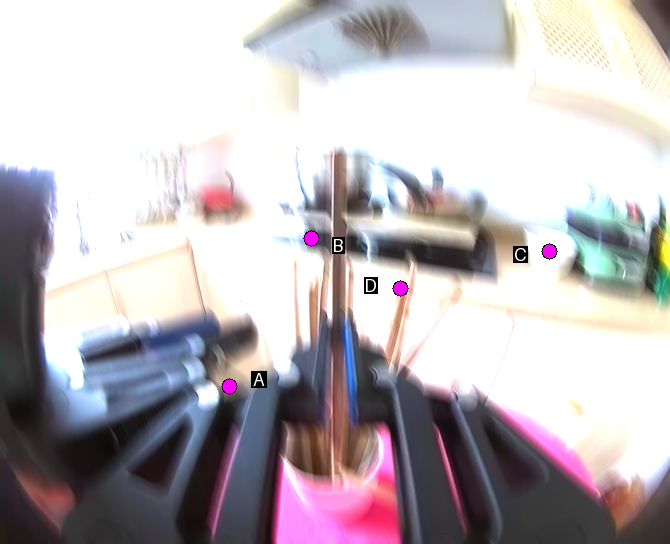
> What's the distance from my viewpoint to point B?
About 84.6 centimetres.
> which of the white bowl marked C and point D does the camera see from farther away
The white bowl marked C.
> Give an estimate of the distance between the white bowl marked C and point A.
About 142.4 centimetres.
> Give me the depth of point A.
About 113.0 centimetres.
